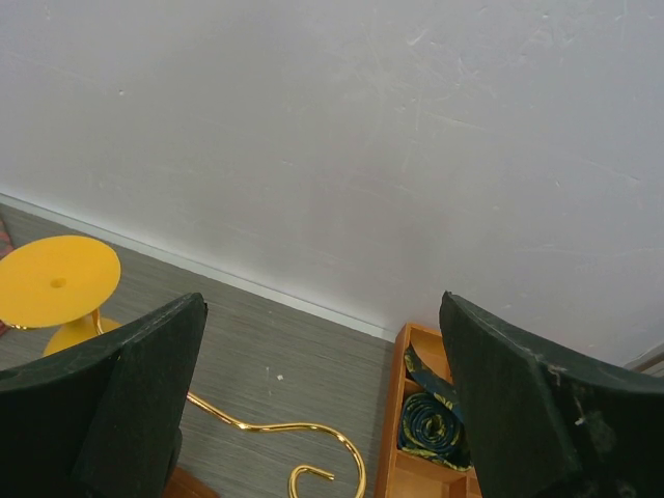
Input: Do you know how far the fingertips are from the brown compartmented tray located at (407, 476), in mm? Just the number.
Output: 408
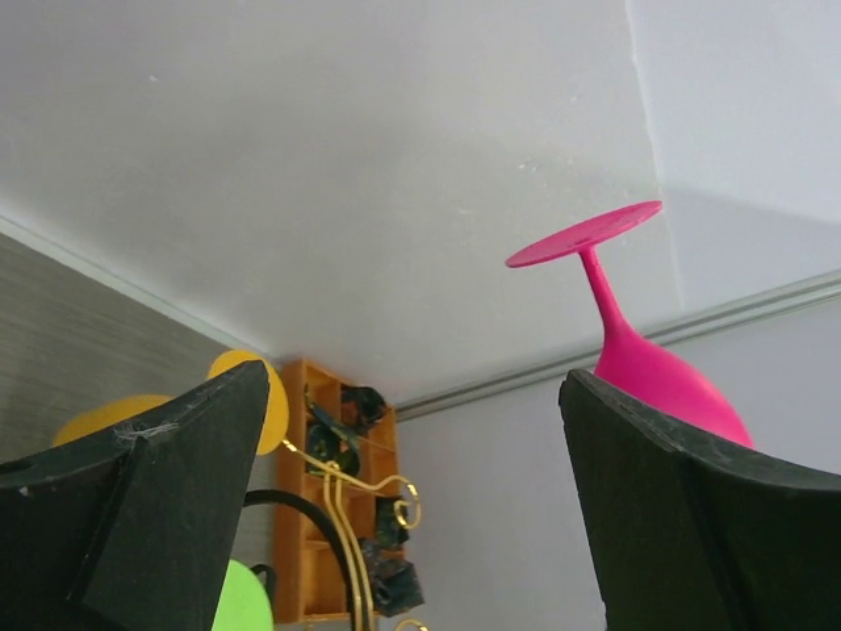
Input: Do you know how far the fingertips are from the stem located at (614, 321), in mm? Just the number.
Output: 138
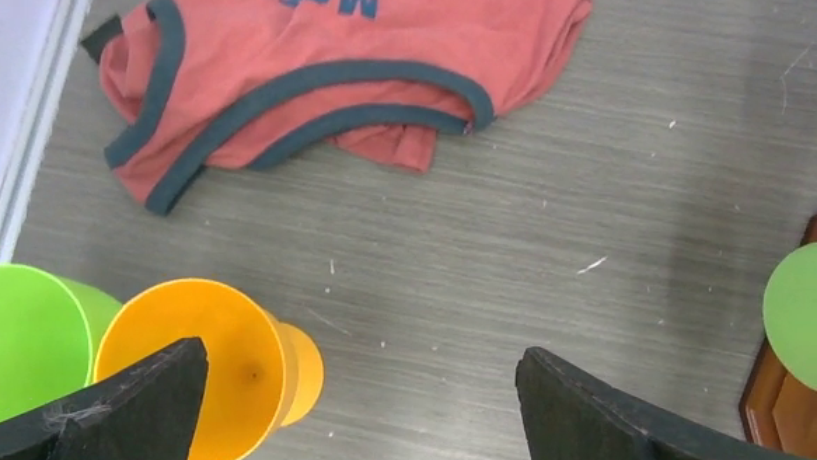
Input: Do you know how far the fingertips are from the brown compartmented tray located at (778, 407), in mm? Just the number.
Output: 349
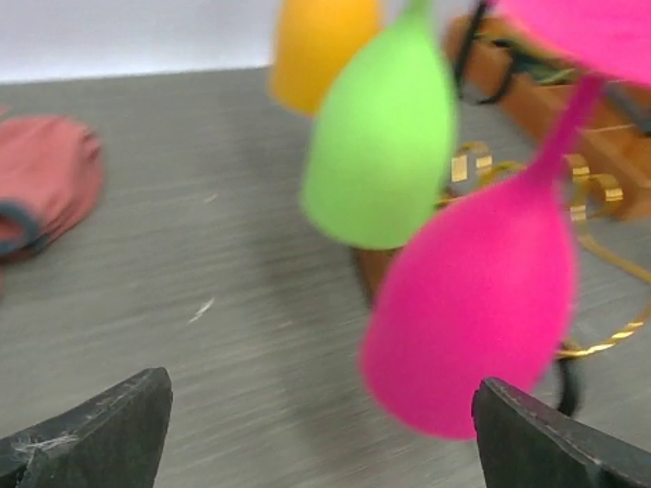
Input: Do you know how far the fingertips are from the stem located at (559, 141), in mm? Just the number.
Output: 109
